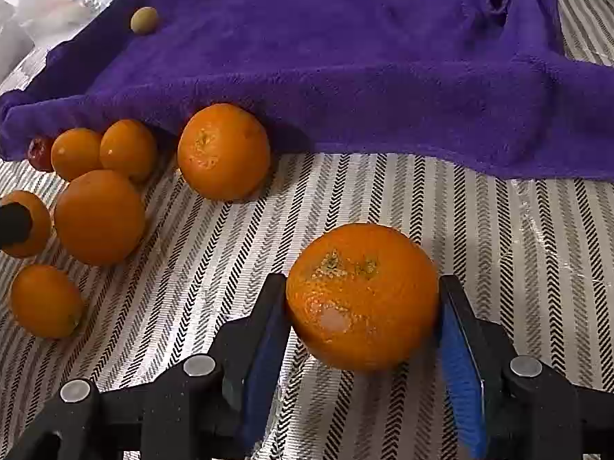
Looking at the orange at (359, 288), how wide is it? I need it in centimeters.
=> 3.9 centimeters
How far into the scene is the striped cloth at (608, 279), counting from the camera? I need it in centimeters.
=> 12.2 centimeters
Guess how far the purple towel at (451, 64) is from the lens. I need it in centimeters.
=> 14.8 centimeters
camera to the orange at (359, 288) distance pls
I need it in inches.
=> 3.9 inches
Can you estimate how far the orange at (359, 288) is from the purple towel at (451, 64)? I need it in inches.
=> 3.5 inches
